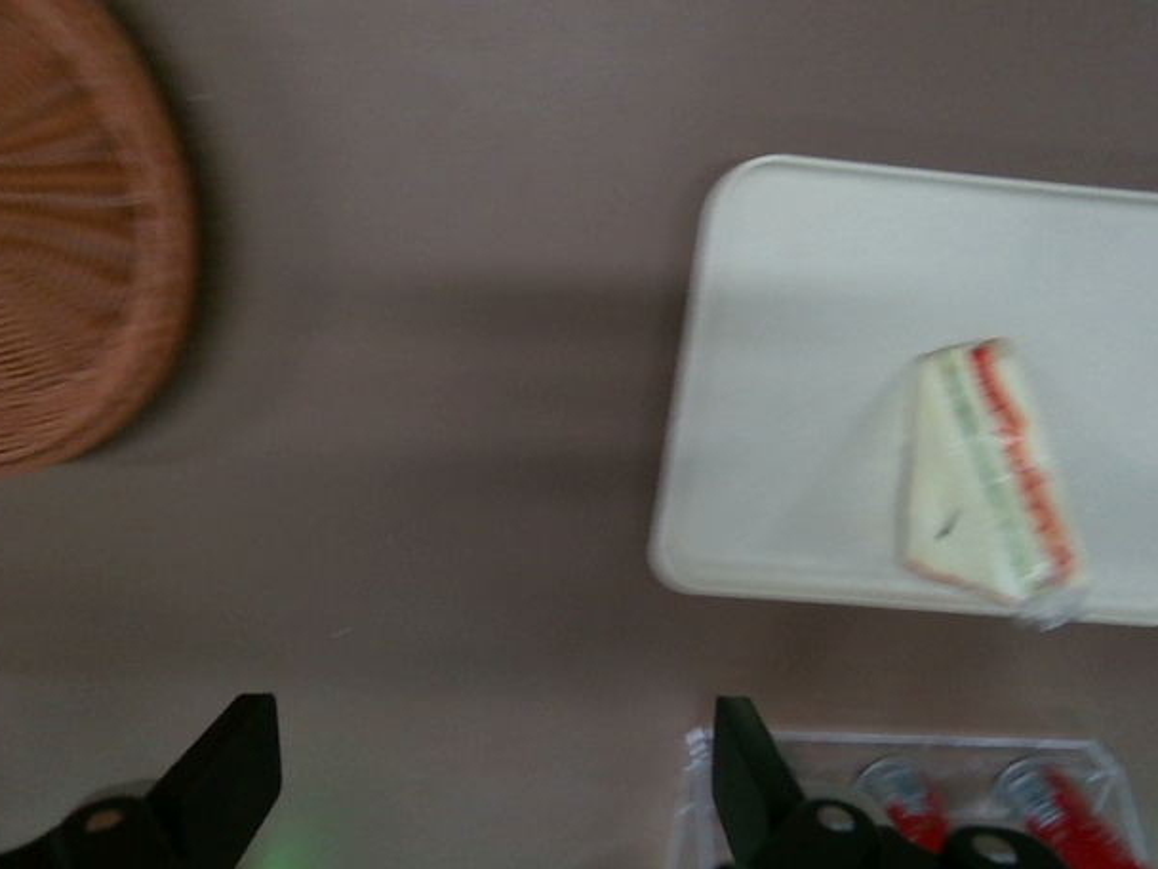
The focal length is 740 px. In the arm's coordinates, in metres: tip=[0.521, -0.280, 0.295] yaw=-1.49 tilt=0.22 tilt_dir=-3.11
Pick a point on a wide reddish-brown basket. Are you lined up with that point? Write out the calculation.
Wide reddish-brown basket: pixel (67, 195)
Going straight down, the gripper lands at: (537, 369)
Offset right in the image ≈ -0.243 m
Offset up in the image ≈ 0.101 m
Image right, in the arm's axes = (cos(yaw), sin(yaw)) = (cos(-1.49), sin(-1.49)) = (0.081, -0.997)
Image up, in the arm's axes = (-sin(yaw), cos(yaw)) = (0.997, 0.081)
Move = offset right · image right + offset up · image up = -0.243 · (0.081, -0.997) + 0.101 · (0.997, 0.081) = (0.081, 0.250) m
Target = tip + move = (0.521, -0.280) + (0.081, 0.250) = (0.602, -0.030) m
Distance to move = √(0.081² + 0.250²) = 0.263 m
Lined up (within 0.02 m)? 0.263 ≥ 0.02, so no
